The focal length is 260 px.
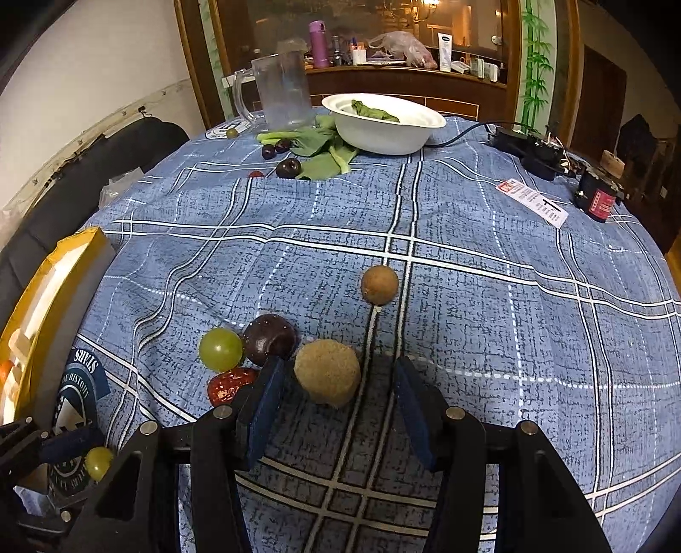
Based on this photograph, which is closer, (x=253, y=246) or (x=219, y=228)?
(x=253, y=246)

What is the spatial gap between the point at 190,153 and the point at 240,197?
28.9 centimetres

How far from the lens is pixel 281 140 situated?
310 mm

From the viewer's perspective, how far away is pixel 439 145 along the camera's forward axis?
288 mm

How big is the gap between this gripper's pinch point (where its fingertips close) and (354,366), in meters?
0.017

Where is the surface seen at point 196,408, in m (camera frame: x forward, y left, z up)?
(0.116, 0.075, -0.062)

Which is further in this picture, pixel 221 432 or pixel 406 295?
pixel 406 295

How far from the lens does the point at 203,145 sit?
1.299 feet

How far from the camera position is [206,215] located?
228 millimetres

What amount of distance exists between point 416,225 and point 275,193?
12.9 centimetres

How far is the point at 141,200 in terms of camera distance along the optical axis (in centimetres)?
27.9

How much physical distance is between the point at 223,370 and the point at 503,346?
149 millimetres

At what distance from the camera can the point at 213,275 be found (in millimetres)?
175

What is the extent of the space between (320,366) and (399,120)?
0.318m

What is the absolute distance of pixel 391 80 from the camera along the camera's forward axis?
680 millimetres

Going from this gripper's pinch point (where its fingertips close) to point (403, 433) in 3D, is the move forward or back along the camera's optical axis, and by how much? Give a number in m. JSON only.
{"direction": "back", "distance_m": 0.027}

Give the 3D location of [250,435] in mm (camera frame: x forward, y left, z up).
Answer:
(68, 26, -43)

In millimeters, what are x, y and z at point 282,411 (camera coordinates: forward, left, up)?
(115, 26, -56)

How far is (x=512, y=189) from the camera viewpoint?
0.221m

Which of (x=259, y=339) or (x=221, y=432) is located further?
(x=259, y=339)

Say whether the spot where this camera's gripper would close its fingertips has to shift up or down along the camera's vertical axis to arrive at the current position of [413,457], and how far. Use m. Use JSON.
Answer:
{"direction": "down", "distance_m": 0.035}

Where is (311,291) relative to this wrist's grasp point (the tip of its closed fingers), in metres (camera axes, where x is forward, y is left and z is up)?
(0.027, 0.016, 0.038)

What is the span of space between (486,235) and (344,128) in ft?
0.631

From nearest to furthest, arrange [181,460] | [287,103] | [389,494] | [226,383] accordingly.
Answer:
[181,460] < [389,494] < [226,383] < [287,103]

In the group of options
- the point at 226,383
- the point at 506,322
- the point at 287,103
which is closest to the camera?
the point at 226,383

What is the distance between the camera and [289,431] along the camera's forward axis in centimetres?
10.8

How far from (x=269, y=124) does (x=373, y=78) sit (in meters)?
0.658
